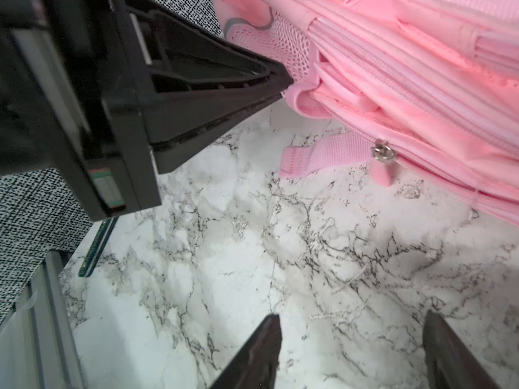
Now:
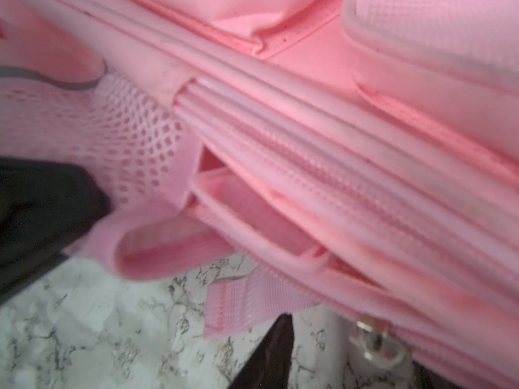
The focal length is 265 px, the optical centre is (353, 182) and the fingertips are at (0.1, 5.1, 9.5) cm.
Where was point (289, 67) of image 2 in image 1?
[360, 11]
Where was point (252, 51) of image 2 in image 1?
[344, 2]
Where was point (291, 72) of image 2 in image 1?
[359, 13]
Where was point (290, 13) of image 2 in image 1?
out of view
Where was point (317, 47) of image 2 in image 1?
out of view
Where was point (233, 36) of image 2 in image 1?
out of view
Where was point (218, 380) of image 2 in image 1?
[300, 243]
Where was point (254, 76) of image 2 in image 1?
[342, 16]
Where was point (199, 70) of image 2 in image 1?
[318, 14]
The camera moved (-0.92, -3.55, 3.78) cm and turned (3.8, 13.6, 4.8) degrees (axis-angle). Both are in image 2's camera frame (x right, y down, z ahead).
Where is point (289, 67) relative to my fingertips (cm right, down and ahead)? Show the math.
In image 1: (360, 11)
Lens distortion: small, but non-square pixels can throw off triangulation
Depth ≈ 8.6 cm
Right of the camera ≈ -2.1 cm
Down from the camera ≈ -3.5 cm
Offset = (right, down, depth) - fingertips = (-2.1, -3.5, 8.6) - (0.1, 5.1, 9.5) = (-2.2, -8.6, -0.9) cm
If I closed now, would that point be between the fingertips? no
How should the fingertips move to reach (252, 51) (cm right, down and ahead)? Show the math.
In image 1: (344, 2)
Lens distortion: small, but non-square pixels can throw off triangulation
Depth ≈ 9.2 cm
Right of the camera ≈ -3.5 cm
Down from the camera ≈ -4.2 cm
Offset = (right, down, depth) - fingertips = (-3.5, -4.2, 9.2) - (0.1, 5.1, 9.5) = (-3.6, -9.3, -0.3) cm
If I closed now, would that point be between the fingertips? no
